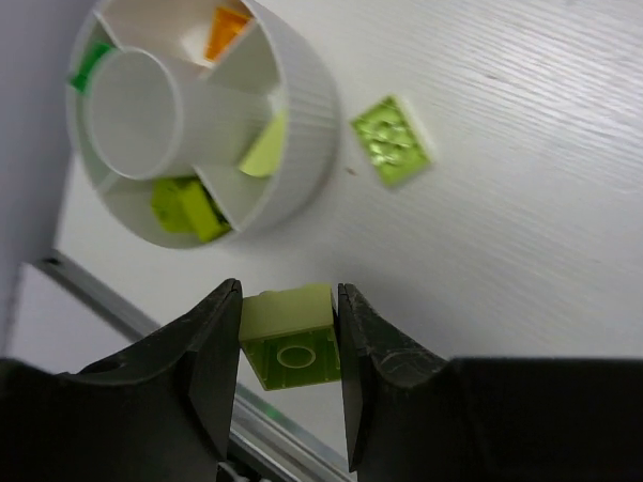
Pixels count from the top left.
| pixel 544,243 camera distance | 25 centimetres |
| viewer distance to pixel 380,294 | 30 centimetres |
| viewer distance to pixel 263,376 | 16 centimetres |
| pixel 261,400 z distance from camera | 36 centimetres |
